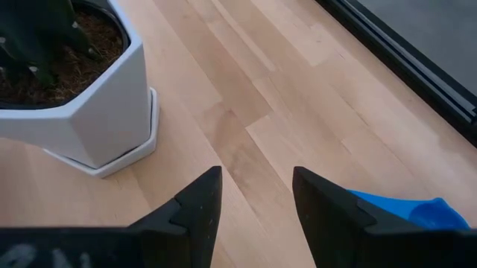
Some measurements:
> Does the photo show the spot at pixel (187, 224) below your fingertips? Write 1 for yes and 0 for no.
1
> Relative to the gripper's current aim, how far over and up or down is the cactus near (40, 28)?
left: 14 centimetres / up: 6 centimetres
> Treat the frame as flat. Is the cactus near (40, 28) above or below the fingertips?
above
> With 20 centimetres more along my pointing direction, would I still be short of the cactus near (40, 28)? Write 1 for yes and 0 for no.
0
